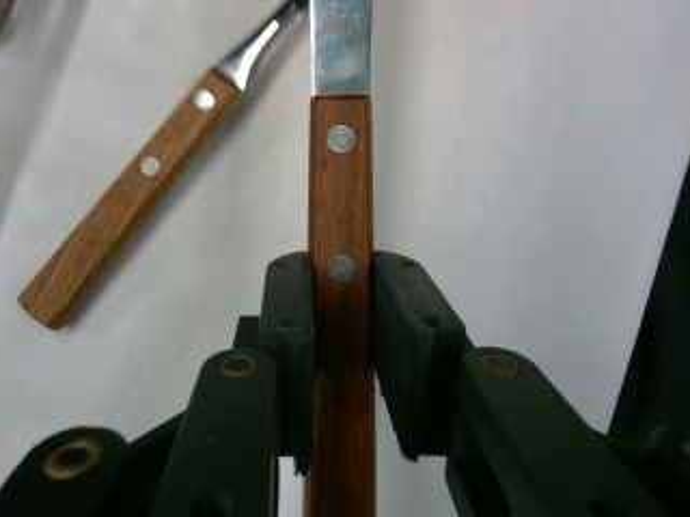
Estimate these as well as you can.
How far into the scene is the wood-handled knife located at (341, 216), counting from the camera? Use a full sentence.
The wood-handled knife located at (341, 216) lies at roughly 89 mm from the camera.
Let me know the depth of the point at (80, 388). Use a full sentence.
The image puts the point at (80, 388) at a depth of 147 mm.
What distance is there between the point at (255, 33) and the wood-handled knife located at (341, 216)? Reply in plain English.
Straight-line distance, the point at (255, 33) to the wood-handled knife located at (341, 216): 96 mm.
